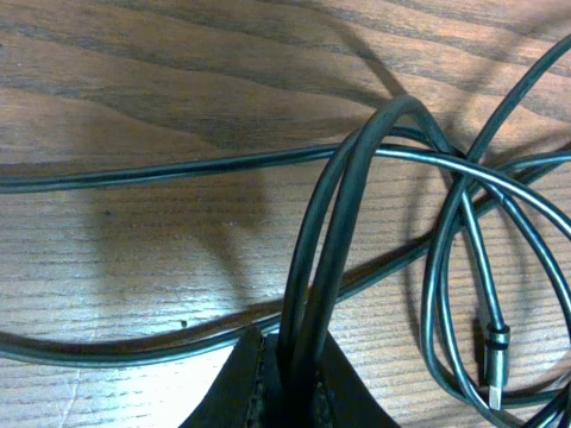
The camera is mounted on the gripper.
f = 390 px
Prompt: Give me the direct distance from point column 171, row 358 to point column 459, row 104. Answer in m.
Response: 0.138

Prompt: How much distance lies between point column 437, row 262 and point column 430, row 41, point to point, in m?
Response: 0.080

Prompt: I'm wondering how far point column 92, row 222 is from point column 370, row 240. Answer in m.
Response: 0.094

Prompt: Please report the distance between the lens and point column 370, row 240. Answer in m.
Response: 0.142

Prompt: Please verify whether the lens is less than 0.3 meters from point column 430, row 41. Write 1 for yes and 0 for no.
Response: 1

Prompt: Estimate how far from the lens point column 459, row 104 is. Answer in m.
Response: 0.145

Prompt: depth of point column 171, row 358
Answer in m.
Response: 0.126

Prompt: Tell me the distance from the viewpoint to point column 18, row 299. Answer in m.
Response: 0.115

